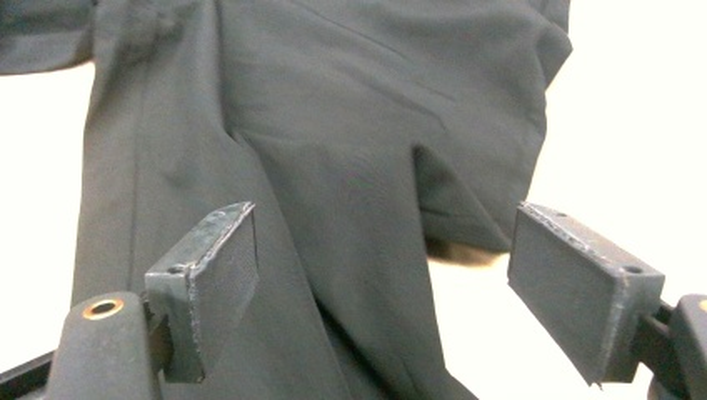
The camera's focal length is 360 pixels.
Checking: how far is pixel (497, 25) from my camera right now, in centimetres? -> I'd estimate 25.3 cm.
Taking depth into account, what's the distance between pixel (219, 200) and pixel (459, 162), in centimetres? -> roughly 12.9 cm
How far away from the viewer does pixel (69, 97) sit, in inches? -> Depth: 8.8 in.
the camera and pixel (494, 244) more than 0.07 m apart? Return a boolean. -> true
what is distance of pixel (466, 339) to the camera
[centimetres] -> It's about 15.4 cm away.
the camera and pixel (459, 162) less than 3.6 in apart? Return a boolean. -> false
